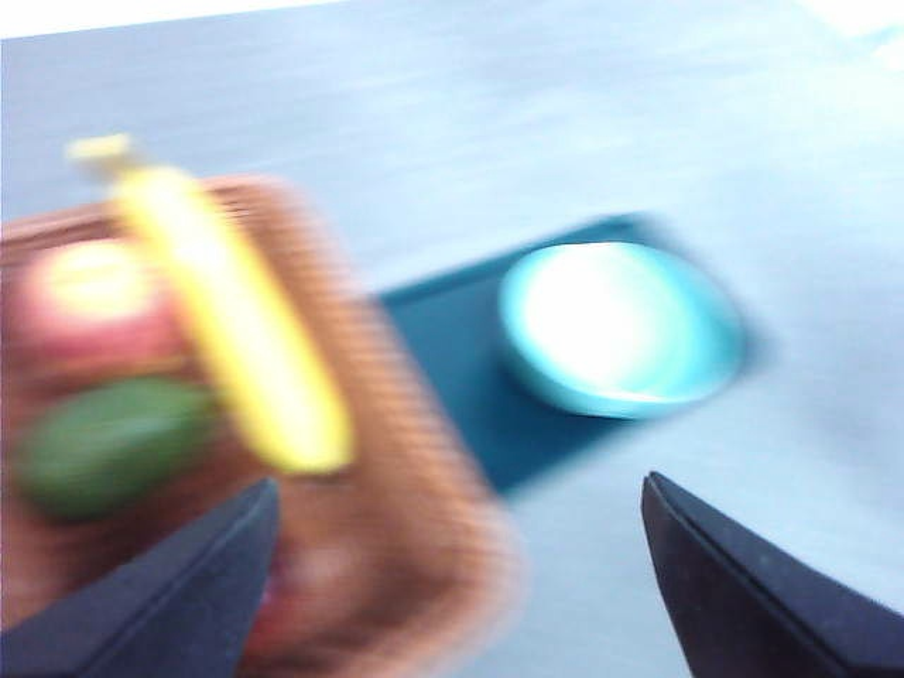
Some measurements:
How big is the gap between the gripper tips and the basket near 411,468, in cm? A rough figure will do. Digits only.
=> 19
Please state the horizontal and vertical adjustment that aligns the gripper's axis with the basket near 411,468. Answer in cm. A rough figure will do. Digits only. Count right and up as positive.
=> -3, -9
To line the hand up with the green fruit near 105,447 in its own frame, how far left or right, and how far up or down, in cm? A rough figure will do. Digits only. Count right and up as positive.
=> -15, -7
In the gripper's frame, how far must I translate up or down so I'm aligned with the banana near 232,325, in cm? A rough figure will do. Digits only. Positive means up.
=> -4
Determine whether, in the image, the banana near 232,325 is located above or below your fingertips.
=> above
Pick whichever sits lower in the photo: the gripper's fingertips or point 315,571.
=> point 315,571
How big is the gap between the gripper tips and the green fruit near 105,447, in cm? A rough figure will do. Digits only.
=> 22
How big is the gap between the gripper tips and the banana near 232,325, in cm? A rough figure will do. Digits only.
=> 24
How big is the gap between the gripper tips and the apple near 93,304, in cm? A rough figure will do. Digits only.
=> 25
